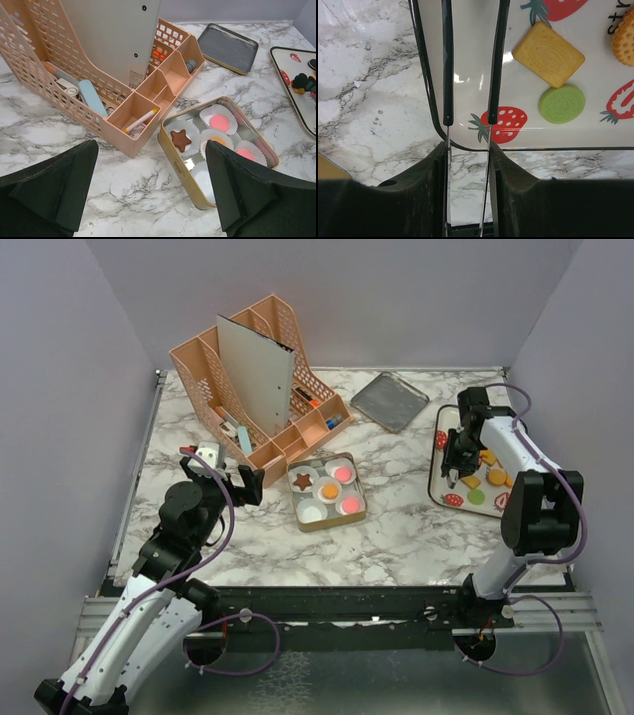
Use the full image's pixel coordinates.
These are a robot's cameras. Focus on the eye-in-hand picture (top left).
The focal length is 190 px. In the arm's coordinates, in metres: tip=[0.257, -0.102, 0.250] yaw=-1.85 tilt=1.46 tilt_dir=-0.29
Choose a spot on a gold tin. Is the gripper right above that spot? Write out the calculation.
Gold tin: pixel (173, 155)
Going straight down, the gripper lands at: (135, 203)
Offset right in the picture ≈ 0.064 m
Offset up in the picture ≈ 0.082 m
Picture right, in the arm's axes = (cos(yaw), sin(yaw)) = (cos(-1.85), sin(-1.85)) = (-0.276, -0.961)
Picture up, in the arm's axes = (-sin(yaw), cos(yaw)) = (0.961, -0.276)
Move = offset right × picture right + offset up × picture up = 0.064 × (-0.276, -0.961) + 0.082 × (0.961, -0.276) = (0.061, -0.084) m
Target = tip + move = (0.257, -0.102) + (0.061, -0.084) = (0.318, -0.186) m
Length of the move = √(0.061² + (-0.084)²) = 0.104 m
Lined up (within 0.02 m)? 0.104 ≥ 0.02, so no
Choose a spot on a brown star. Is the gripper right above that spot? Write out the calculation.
Brown star: pixel (180, 139)
Going straight down, the gripper lands at: (135, 203)
Offset right in the picture ≈ 0.085 m
Offset up in the picture ≈ 0.125 m
Picture right, in the arm's axes = (cos(yaw), sin(yaw)) = (cos(-1.85), sin(-1.85)) = (-0.276, -0.961)
Picture up, in the arm's axes = (-sin(yaw), cos(yaw)) = (0.961, -0.276)
Move = offset right × picture right + offset up × picture up = 0.085 × (-0.276, -0.961) + 0.125 × (0.961, -0.276) = (0.097, -0.116) m
Target = tip + move = (0.257, -0.102) + (0.097, -0.116) = (0.354, -0.218) m
Length of the move = √(0.097² + (-0.116)²) = 0.151 m
Lined up (within 0.02 m)? 0.151 ≥ 0.02, so no
